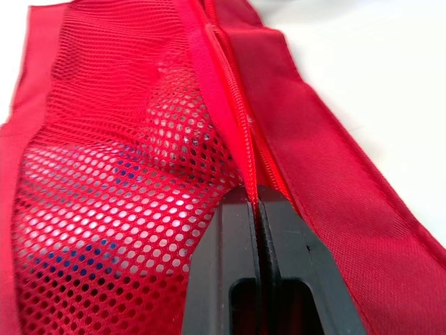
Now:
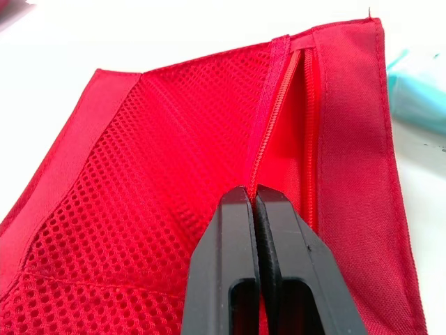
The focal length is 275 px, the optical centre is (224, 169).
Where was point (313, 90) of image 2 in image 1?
out of view
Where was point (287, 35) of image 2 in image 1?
out of view
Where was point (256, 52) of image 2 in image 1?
out of view
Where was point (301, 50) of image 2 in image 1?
out of view
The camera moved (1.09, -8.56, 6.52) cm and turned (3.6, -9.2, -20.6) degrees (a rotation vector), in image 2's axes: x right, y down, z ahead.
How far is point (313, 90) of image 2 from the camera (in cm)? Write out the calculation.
Match in image 1: out of view, so can't triangulate
Depth ≈ 11.7 cm
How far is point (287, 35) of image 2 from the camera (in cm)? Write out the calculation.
Match in image 1: out of view, so can't triangulate
Depth ≈ 13.5 cm
